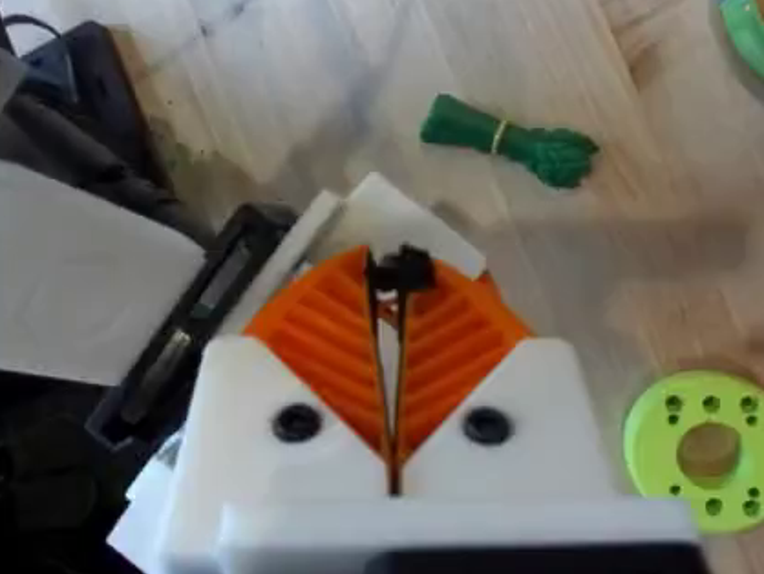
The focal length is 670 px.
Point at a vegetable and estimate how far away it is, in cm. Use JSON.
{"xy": [507, 136], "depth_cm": 38.7}
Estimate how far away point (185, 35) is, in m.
0.45
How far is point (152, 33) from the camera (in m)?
0.45
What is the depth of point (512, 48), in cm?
41.1
